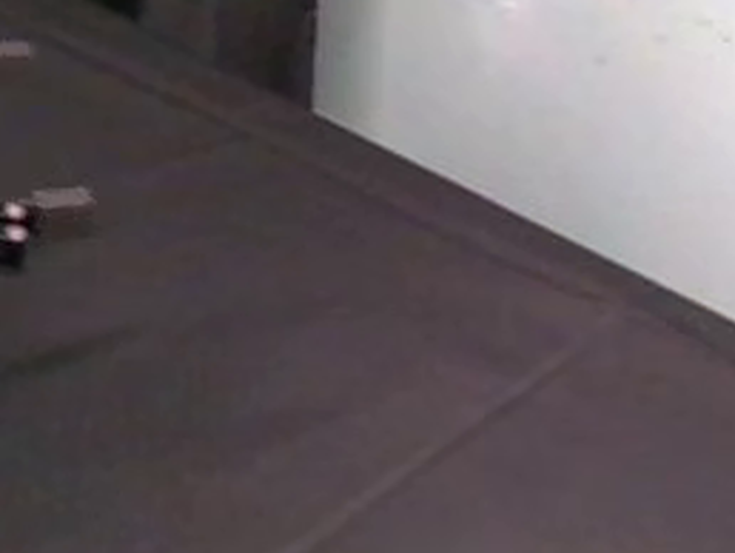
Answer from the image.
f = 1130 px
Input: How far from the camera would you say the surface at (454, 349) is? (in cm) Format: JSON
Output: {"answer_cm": 52.3}
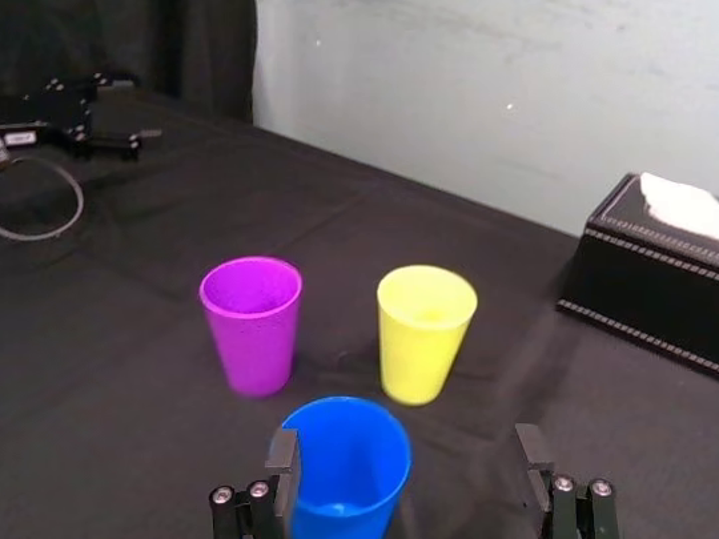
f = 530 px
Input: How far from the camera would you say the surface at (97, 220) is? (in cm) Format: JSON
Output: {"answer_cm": 55.5}
